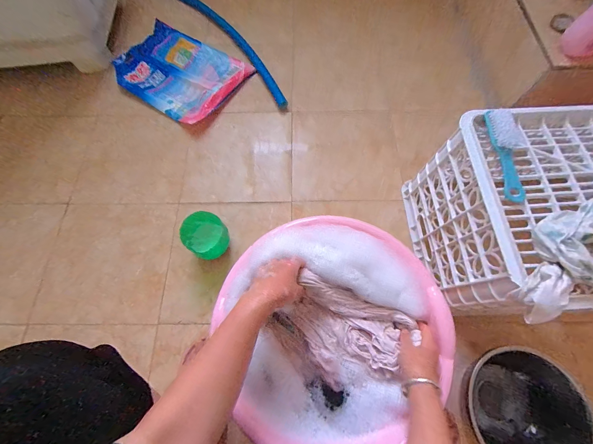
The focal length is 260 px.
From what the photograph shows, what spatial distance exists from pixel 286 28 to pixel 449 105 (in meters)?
0.669

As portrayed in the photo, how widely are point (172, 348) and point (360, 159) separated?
0.668 meters

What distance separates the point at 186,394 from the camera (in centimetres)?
27.0

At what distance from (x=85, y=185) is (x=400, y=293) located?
2.889 feet

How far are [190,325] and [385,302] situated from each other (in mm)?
429

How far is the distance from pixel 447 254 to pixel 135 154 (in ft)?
2.862

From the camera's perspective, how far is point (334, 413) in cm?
43.3

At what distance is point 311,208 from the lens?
69.1cm

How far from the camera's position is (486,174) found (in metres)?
0.414

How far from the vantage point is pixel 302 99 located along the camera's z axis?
835 millimetres

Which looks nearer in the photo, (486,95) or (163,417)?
(163,417)

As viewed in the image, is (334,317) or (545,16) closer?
(334,317)

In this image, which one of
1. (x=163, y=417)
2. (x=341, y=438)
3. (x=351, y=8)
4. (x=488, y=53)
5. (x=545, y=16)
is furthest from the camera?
(x=351, y=8)

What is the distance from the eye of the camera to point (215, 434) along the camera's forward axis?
0.269m

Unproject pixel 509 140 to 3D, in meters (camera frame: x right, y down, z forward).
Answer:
(0.342, -0.131, 0.418)

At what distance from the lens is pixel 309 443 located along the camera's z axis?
1.345 ft

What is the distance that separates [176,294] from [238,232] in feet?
0.658

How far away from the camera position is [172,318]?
0.594 m

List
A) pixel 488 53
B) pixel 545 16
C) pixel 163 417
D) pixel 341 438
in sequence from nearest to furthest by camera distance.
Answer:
pixel 163 417
pixel 341 438
pixel 545 16
pixel 488 53

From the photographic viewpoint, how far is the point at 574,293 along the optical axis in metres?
0.349

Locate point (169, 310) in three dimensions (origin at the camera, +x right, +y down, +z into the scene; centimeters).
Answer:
(-29.3, 20.4, 60.1)

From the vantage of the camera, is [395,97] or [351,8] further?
[351,8]

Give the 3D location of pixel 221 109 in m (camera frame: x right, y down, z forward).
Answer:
(-0.226, -0.339, 0.786)
